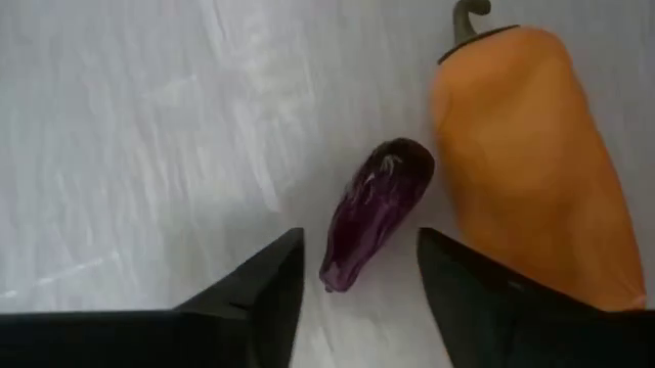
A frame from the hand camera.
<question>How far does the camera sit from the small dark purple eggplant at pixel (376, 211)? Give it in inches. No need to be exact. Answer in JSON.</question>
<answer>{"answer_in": 4}</answer>
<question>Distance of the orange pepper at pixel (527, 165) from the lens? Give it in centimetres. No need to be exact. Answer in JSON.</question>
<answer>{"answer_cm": 8}</answer>
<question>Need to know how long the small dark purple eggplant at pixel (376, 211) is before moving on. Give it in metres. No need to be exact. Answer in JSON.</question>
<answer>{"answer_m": 0.05}</answer>
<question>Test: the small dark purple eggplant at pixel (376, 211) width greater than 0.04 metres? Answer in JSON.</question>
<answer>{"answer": false}</answer>
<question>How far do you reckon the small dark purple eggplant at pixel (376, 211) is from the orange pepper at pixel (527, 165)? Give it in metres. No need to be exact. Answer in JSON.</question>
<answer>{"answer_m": 0.04}</answer>
